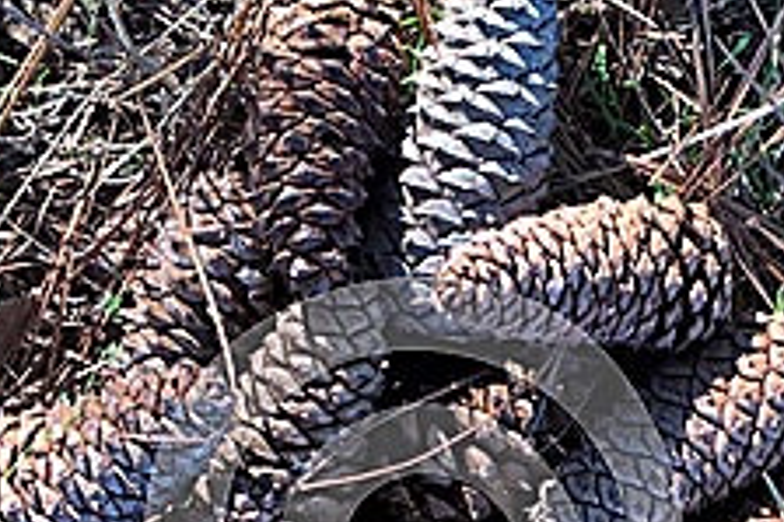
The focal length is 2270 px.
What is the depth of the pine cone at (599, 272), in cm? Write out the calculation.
Edge pixels: (431, 278), (732, 276)
True size ≈ 9.9 cm
Size in the image = sqrt((732 - 431)^2 + (278 - 276)^2) = 301 px
Depth = focal length * true size / size in the image = 2270 * 9.9 / 301 = 74.7 cm
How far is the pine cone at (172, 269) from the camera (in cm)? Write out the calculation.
Edge pixels: (204, 172), (203, 363)
True size ≈ 6.5 cm
Size in the image = sqrt((204 - 203)^2 + (363 - 172)^2) = 191 px
Depth = focal length * true size / size in the image = 2270 * 6.5 / 191 = 77.3 cm
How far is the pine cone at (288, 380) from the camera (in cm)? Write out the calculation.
Edge pixels: (226, 438), (377, 327)
True size ≈ 6.2 cm
Size in the image = sqrt((377 - 226)^2 + (438 - 327)^2) = 187 px
Depth = focal length * true size / size in the image = 2270 * 6.2 / 187 = 75.3 cm
